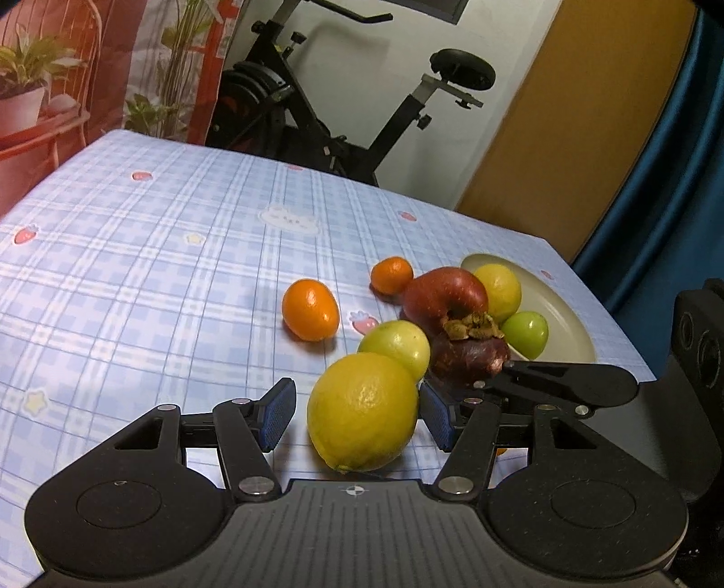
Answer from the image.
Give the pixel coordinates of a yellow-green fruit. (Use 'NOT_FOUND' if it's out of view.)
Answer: x=396, y=346
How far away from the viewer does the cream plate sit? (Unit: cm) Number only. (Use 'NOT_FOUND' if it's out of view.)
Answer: 39.0
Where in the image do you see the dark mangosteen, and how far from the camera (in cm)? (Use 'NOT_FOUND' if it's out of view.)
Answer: x=469, y=358, 20.8 cm
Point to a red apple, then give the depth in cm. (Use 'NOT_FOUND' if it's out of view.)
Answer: x=446, y=290, 24.7 cm
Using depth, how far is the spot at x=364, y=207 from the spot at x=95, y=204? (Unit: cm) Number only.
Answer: 32.7
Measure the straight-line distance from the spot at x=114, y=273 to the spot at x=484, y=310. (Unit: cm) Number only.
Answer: 28.7
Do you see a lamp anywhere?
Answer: no
